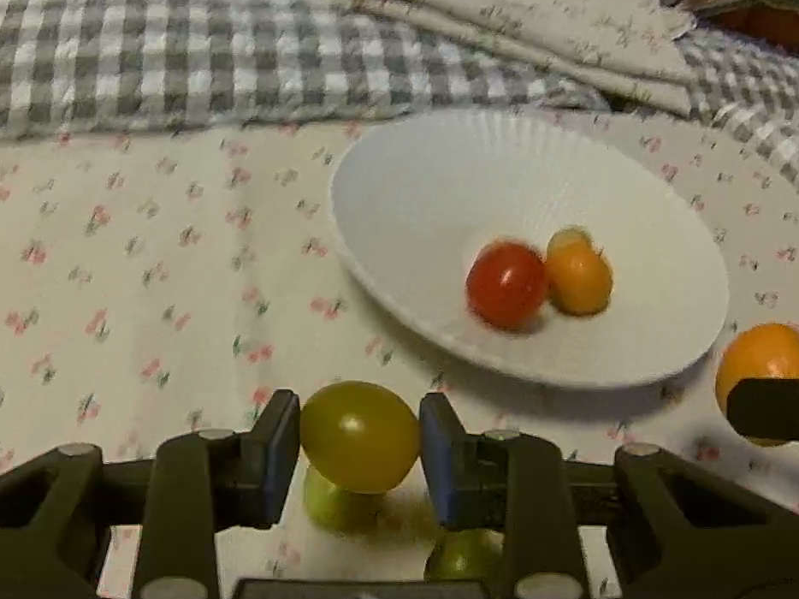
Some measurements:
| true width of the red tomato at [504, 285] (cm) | 3.5 |
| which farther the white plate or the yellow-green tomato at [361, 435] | white plate |
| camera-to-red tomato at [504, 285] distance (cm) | 27.0 |
